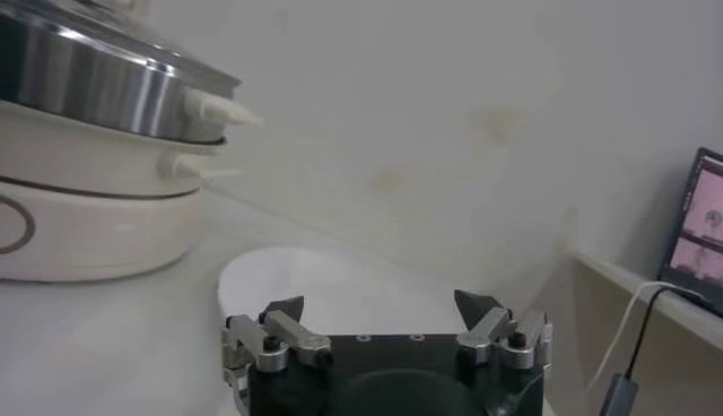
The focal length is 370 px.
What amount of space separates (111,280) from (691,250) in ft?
2.89

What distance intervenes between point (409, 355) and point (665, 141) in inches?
32.04

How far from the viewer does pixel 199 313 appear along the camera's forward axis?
362 mm

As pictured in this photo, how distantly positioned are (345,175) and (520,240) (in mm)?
374

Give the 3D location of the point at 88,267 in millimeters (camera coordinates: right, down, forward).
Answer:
(-246, 47, 328)

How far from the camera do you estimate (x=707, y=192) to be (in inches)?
26.27

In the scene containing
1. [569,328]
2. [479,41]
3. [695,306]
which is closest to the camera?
[695,306]

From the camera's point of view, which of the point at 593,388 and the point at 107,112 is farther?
the point at 593,388

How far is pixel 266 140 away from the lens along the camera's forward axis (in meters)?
0.72

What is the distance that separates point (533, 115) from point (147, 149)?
25.60 inches

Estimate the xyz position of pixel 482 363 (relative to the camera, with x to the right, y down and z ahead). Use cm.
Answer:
(4.8, 5.9, 14.9)

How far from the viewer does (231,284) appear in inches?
15.61

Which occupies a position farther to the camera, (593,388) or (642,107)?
(642,107)

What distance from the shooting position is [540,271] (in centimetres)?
76.0

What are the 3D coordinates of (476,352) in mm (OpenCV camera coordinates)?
(45, 55, 149)

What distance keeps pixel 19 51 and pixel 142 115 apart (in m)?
0.08

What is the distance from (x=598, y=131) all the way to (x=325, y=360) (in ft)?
2.48

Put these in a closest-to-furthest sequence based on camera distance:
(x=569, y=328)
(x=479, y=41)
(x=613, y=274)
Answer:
(x=613, y=274), (x=479, y=41), (x=569, y=328)

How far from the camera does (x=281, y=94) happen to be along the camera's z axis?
0.71m

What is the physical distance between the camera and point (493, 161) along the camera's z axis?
0.72 metres

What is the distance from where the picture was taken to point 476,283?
2.511 feet

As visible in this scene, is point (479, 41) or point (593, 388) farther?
point (479, 41)

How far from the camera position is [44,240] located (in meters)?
0.30
